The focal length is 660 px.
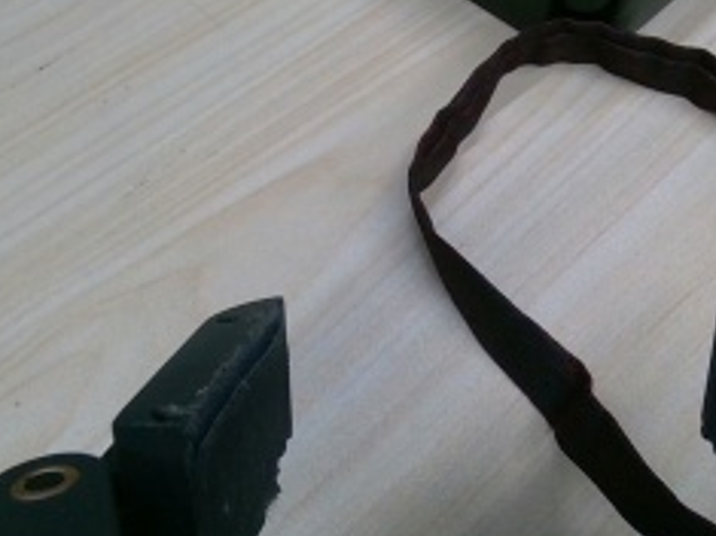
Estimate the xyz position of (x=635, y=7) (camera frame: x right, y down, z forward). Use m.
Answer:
(0.077, -0.072, 0.177)

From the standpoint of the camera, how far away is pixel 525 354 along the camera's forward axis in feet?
0.470

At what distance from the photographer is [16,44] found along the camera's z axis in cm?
21.8

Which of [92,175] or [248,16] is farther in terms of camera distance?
[248,16]

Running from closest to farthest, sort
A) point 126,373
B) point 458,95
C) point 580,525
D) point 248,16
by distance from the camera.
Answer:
point 580,525
point 126,373
point 458,95
point 248,16

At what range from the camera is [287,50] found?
0.664 feet

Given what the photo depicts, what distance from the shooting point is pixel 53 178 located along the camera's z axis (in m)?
0.190

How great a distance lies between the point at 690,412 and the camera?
134 millimetres

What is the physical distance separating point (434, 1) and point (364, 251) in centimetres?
9.0

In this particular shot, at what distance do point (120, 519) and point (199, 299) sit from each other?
0.331 ft

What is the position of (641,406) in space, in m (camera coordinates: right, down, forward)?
(0.062, 0.030, 0.137)

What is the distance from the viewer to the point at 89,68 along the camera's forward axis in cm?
20.9

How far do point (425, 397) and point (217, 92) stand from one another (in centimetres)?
10.9

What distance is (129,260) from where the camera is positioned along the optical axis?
17.4 centimetres

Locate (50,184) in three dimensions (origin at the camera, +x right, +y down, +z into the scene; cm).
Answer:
(-8.1, -2.2, 18.9)

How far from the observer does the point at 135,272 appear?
0.171 meters

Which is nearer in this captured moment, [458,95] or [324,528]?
[324,528]

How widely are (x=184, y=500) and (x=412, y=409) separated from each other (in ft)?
0.261

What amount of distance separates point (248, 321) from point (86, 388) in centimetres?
8.2

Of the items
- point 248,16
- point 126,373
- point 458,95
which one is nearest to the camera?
point 126,373

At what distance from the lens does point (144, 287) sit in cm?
16.9

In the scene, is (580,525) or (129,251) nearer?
(580,525)
